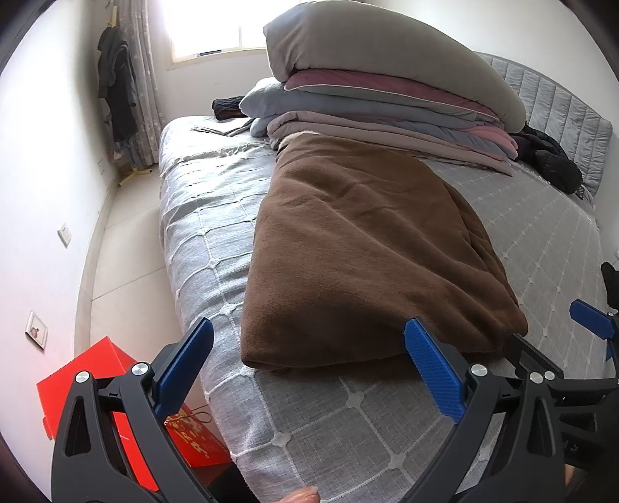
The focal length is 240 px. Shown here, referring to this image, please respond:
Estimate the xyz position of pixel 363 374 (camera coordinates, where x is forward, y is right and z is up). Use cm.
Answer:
(22.4, 5.9, -12.3)

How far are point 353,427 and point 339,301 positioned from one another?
0.131 m

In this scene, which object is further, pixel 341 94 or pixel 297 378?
pixel 341 94

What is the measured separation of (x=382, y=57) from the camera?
46.0 centimetres

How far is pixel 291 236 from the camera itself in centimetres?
24.0

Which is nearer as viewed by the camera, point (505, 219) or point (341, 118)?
point (505, 219)

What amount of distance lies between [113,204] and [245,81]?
162.2cm

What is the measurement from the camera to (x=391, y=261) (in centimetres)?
21.1

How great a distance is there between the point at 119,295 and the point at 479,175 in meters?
1.590

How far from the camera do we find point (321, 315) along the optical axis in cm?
18.6

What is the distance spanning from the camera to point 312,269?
0.679 feet

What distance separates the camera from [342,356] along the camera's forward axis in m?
0.190

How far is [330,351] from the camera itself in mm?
187

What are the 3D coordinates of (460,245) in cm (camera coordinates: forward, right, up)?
(22.5, 16.9, 1.2)

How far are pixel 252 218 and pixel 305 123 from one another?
39.5 centimetres

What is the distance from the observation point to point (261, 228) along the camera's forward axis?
0.912 feet

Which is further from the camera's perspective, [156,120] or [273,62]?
[156,120]
